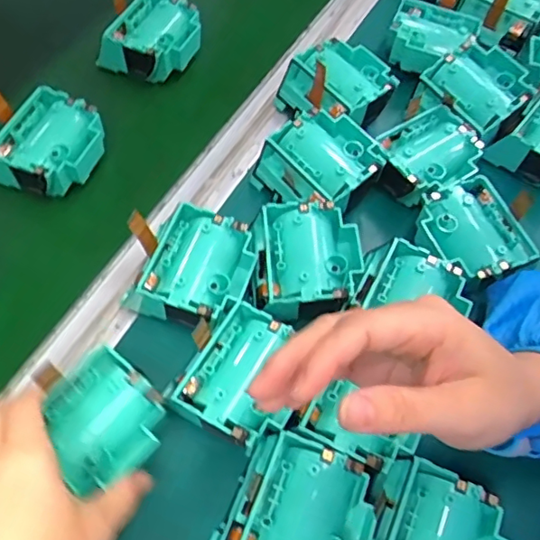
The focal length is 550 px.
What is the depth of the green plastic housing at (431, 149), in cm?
42.6
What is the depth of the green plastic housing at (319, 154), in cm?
41.9
